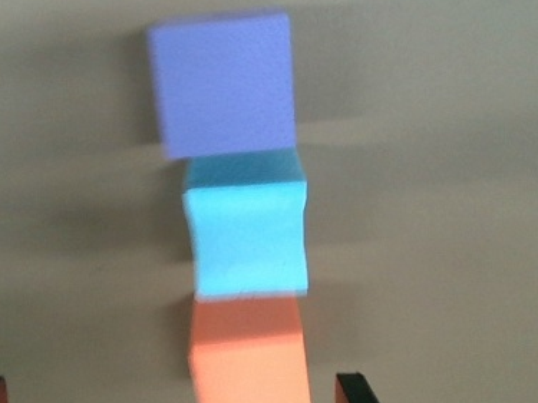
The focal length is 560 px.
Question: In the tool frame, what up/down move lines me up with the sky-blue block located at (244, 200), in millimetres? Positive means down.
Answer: -38

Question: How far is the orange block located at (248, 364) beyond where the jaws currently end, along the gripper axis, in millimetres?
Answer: 138

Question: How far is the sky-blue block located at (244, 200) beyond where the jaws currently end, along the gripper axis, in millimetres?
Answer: 113

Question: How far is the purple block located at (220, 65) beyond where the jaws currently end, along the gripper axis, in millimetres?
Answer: 91

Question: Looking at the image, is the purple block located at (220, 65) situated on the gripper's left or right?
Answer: right

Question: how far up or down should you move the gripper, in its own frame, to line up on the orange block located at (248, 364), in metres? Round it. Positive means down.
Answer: 0.06

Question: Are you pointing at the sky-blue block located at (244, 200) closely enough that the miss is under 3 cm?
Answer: no

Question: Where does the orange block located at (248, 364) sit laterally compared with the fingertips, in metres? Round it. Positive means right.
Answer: 0.03

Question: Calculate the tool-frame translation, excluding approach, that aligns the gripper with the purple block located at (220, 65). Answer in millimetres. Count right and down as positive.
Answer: 17, -101

